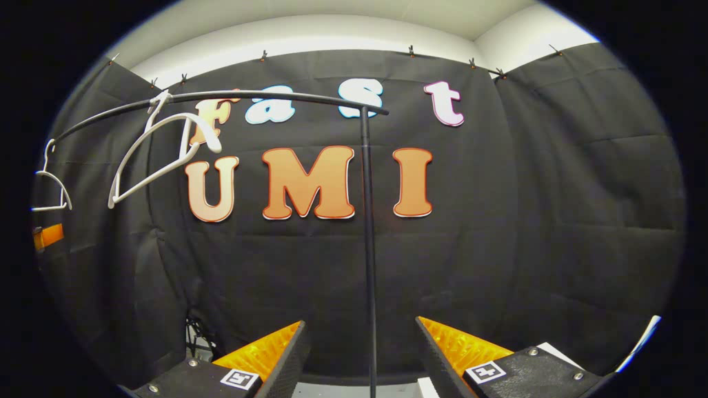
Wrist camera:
- Depth to point (285, 265), please. Tell me briefly.
- Measured from the camera, point (285, 265) is 85.7 cm away.
- Depth to point (225, 201), please. Tell me briefly.
- Measured from the camera, point (225, 201) is 89.4 cm away.
- Depth to point (270, 329), please. Tell me briefly.
- Measured from the camera, point (270, 329) is 81.5 cm away.
- Depth to point (260, 334), please. Tell me briefly.
- Measured from the camera, point (260, 334) is 81.2 cm away.
- Depth to point (484, 252), please. Tell me briefly.
- Measured from the camera, point (484, 252) is 90.6 cm away.
